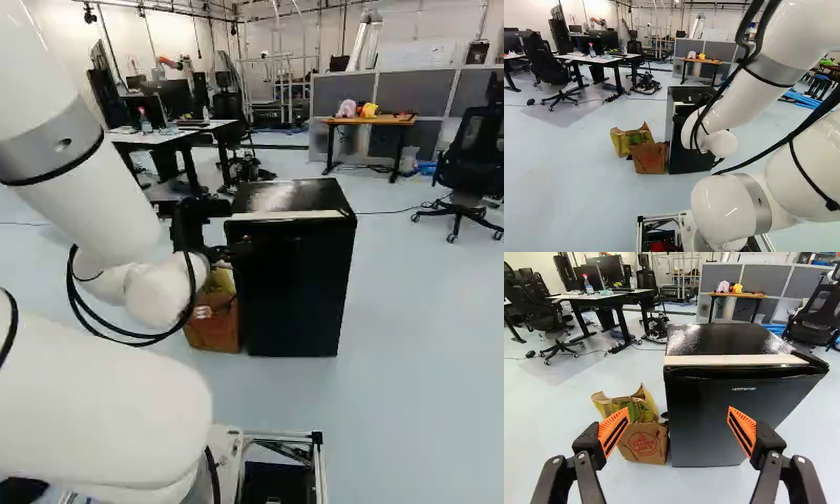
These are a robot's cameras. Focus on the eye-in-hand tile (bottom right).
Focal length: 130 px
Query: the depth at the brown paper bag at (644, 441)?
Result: about 77.8 cm
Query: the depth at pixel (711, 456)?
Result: about 71.0 cm
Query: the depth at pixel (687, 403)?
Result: about 40.4 cm
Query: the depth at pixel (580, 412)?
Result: about 115.9 cm
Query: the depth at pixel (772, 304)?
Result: about 251.4 cm
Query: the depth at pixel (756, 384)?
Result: about 35.4 cm
